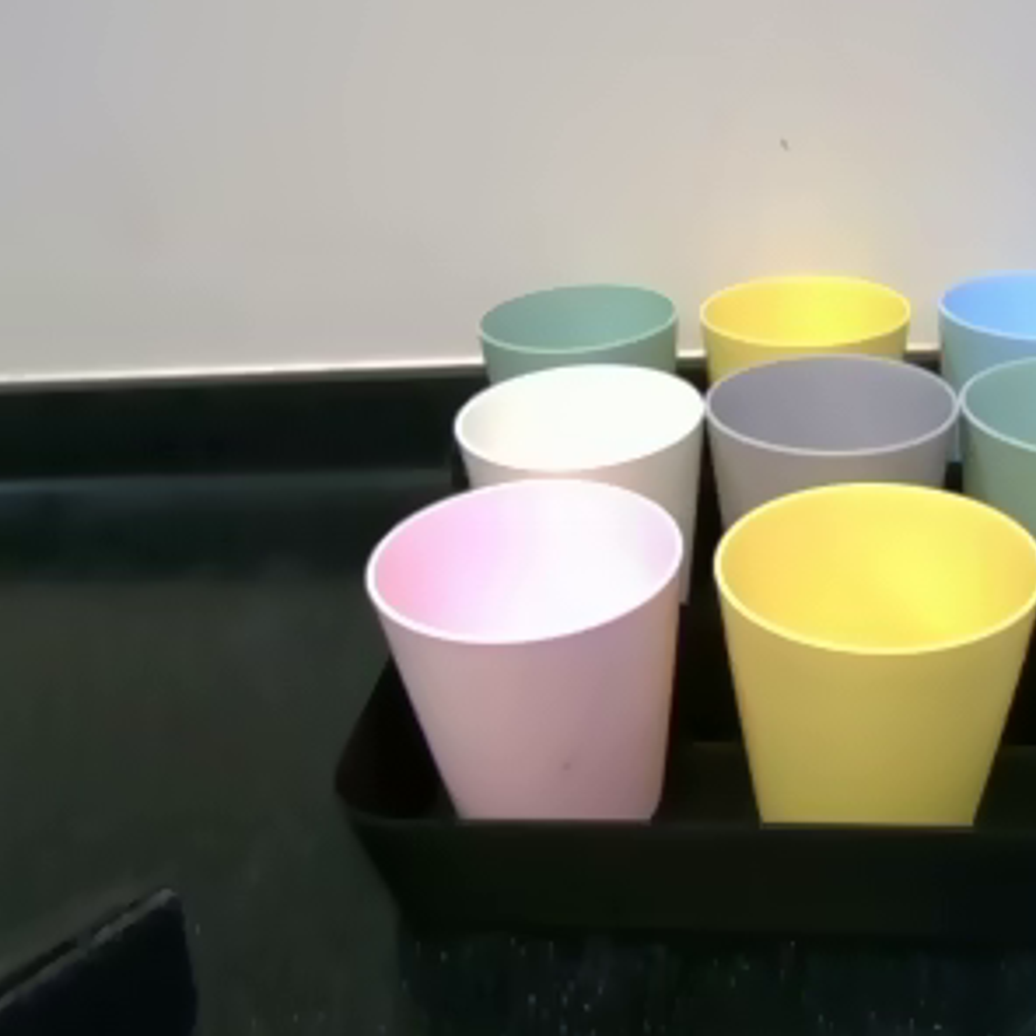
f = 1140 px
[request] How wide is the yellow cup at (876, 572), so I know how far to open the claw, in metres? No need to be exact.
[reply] 0.06 m
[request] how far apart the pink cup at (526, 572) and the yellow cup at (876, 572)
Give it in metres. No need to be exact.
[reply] 0.09 m
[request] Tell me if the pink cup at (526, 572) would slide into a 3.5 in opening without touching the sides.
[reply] yes
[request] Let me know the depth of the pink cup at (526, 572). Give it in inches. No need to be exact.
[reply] 11 in
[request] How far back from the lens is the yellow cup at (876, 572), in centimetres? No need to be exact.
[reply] 29 cm
